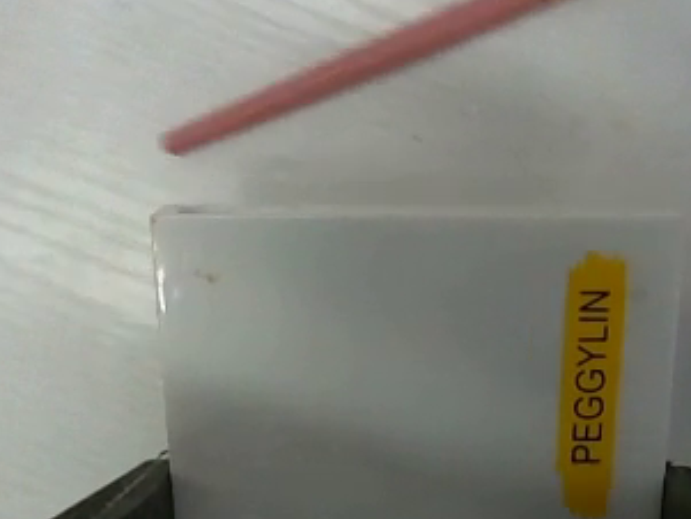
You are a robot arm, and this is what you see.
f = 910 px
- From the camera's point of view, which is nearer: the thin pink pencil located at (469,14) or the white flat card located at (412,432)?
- the white flat card
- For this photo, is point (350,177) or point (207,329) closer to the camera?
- point (207,329)
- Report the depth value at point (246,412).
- 130 mm
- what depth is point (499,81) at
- 151 mm
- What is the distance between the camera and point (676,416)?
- 158 mm
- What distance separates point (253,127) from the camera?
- 155 mm
